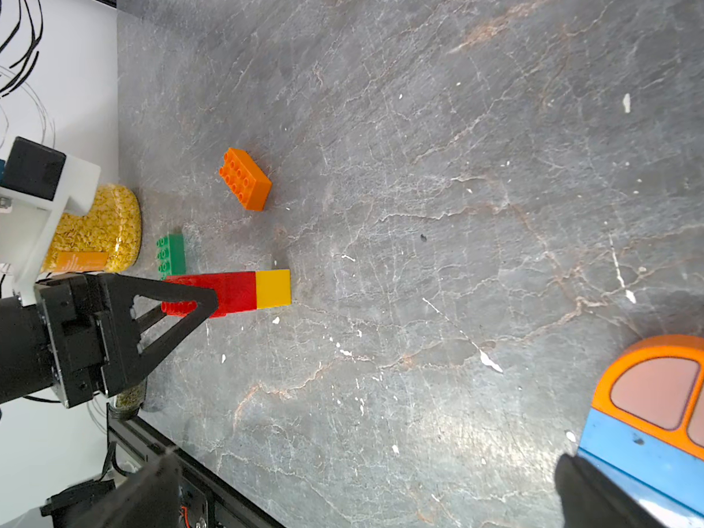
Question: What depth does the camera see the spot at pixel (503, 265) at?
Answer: Roughly 0.230 m

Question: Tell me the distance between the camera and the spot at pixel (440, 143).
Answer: Roughly 0.259 m

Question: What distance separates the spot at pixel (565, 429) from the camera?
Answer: Roughly 0.209 m

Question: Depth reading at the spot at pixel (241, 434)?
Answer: Roughly 0.440 m

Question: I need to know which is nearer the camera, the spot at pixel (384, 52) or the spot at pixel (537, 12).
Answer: The spot at pixel (537, 12)

